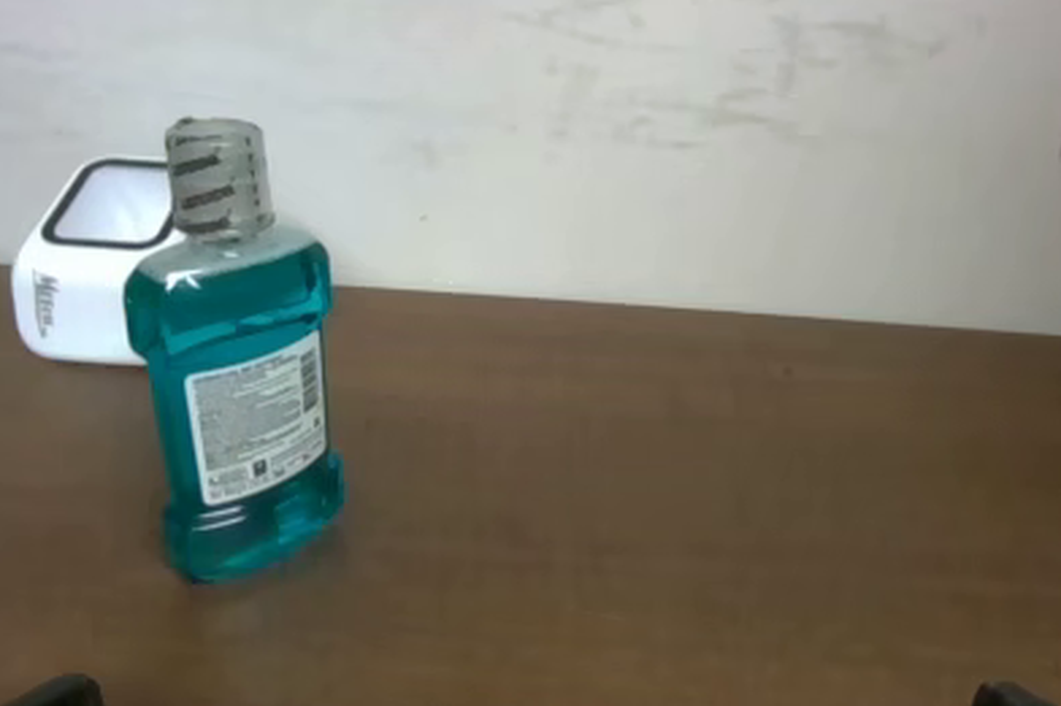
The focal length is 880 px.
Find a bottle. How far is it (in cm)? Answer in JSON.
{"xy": [228, 296], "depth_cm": 30.5}
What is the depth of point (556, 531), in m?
0.398
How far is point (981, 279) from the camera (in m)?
0.628
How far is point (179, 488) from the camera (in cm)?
33.5
